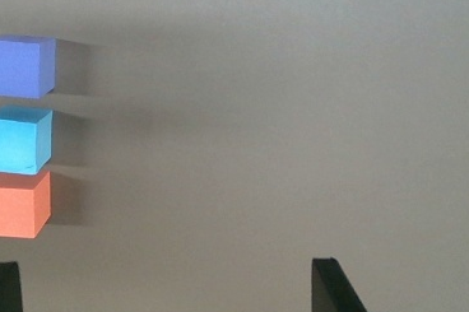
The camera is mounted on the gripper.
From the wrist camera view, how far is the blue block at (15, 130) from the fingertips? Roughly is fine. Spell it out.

forty-two centimetres

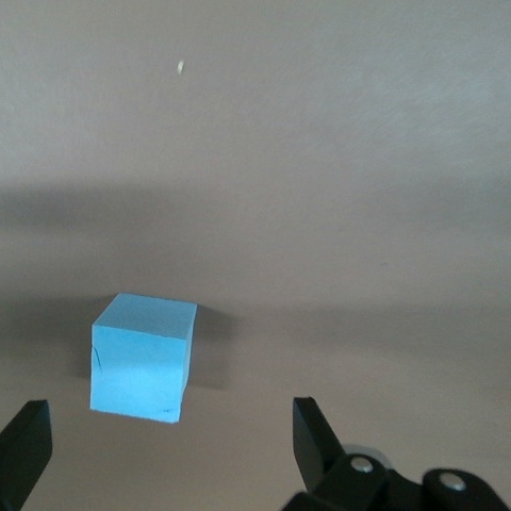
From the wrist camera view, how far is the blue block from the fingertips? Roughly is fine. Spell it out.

eight centimetres

